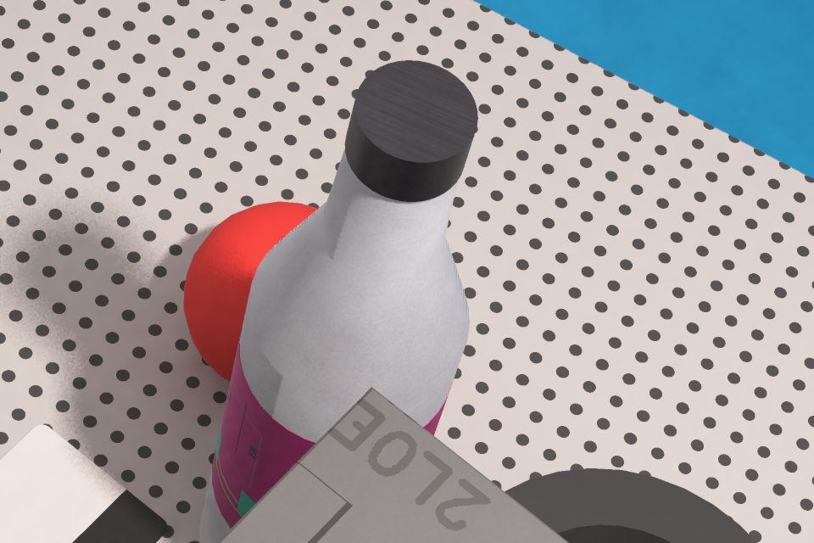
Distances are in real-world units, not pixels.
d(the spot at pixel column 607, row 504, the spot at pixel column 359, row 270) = 16 cm
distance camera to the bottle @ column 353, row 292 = 68 cm
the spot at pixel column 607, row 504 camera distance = 81 cm
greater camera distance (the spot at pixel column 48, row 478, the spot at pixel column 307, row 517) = the spot at pixel column 48, row 478
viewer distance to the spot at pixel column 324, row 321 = 69 cm
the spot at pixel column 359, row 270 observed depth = 68 cm
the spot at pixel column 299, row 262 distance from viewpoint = 70 cm
